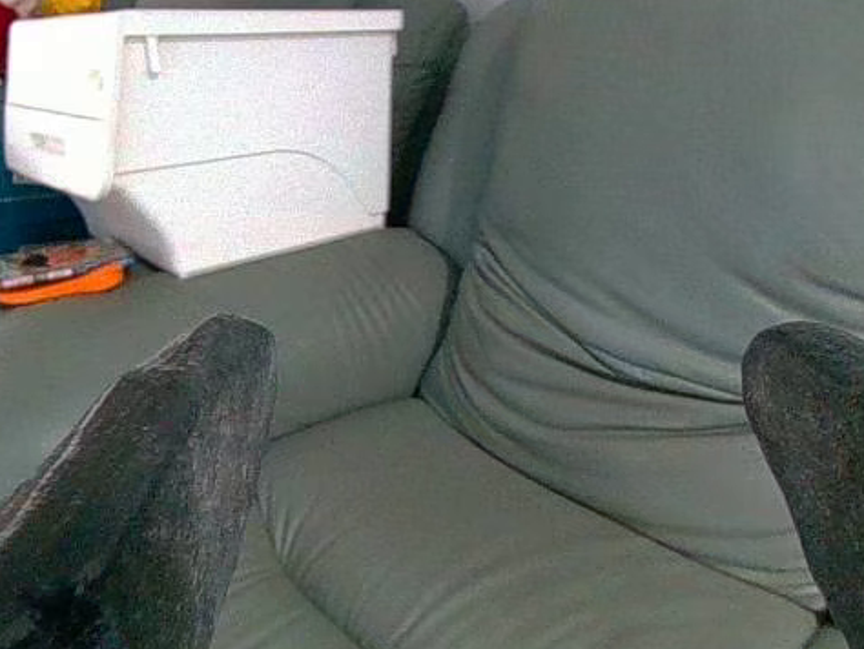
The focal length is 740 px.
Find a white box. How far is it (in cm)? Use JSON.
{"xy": [214, 139], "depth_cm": 81.3}
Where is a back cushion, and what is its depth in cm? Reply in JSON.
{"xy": [744, 144], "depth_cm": 67.2}
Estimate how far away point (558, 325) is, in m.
0.779
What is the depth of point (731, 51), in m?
0.701
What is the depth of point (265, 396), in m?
0.098
